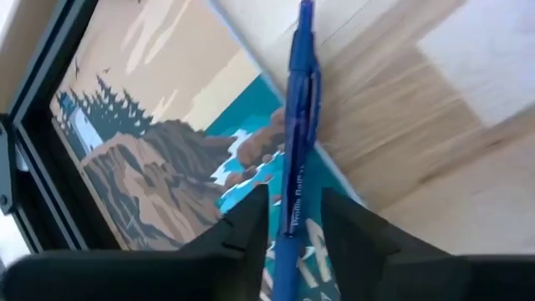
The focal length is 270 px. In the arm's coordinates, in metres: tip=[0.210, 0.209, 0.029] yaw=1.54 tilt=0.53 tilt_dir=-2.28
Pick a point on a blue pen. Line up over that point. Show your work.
Blue pen: pixel (298, 143)
Where the gripper would land: (303, 195)
Gap right in the picture: about -0.001 m
Gap up in the picture: about 0.023 m
Picture right, in the arm's axes = (cos(yaw), sin(yaw)) = (cos(1.54), sin(1.54)) = (0.031, 1.000)
Picture up, in the arm's axes = (-sin(yaw), cos(yaw)) = (-1.000, 0.031)
Move = gap right * picture right + gap up * picture up = -0.001 * (0.031, 1.000) + 0.023 * (-1.000, 0.031) = (-0.023, 0.000) m
Target = tip + move = (0.210, 0.209) + (-0.023, 0.000) = (0.187, 0.209) m
Distance to move = sqrt((-0.023)^2 + 0.000^2) = 0.023 m
Lined up already (within 0.02 m)? 0.023 >= 0.02, so no
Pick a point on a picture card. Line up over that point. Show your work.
Picture card: pixel (150, 150)
Where the gripper would land: (303, 195)
Gap right in the picture: about -0.114 m
Gap up in the picture: about 0.019 m
Picture right, in the arm's axes = (cos(yaw), sin(yaw)) = (cos(1.54), sin(1.54)) = (0.031, 1.000)
Picture up, in the arm's axes = (-sin(yaw), cos(yaw)) = (-1.000, 0.031)
Move = gap right * picture right + gap up * picture up = -0.114 * (0.031, 1.000) + 0.019 * (-1.000, 0.031) = (-0.023, -0.113) m
Target = tip + move = (0.210, 0.209) + (-0.023, -0.113) = (0.187, 0.096) m
Distance to move = sqrt((-0.023)^2 + (-0.113)^2) = 0.115 m
Lined up already (within 0.02 m)? 0.115 >= 0.02, so no
